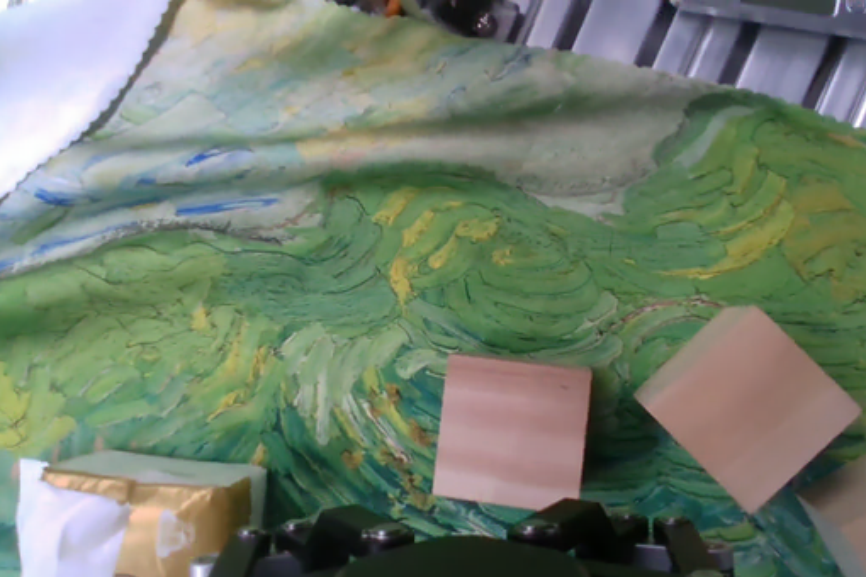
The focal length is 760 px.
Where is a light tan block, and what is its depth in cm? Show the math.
Location: (742, 397)
Endpoints: (694, 456), (802, 350)
Apparent size = sqrt((802 - 694)^2 + (456 - 350)^2) = 151 px
Real size ≈ 5.9 cm
Depth = focal length * real size / apparent size = 760 * 5.9 / 151 = 29.7 cm
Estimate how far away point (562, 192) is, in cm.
36.8
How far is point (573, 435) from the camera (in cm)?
31.2
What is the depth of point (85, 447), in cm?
39.7
